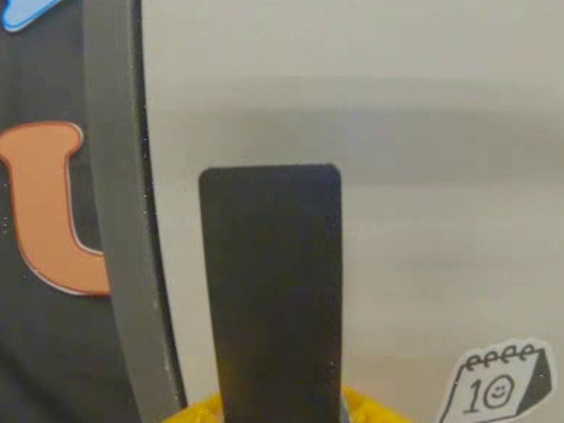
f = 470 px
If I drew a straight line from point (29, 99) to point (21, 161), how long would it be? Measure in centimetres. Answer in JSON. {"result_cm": 10.8}
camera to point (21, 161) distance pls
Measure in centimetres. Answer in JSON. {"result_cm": 62.8}
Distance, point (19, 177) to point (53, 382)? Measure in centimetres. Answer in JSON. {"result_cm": 39.0}
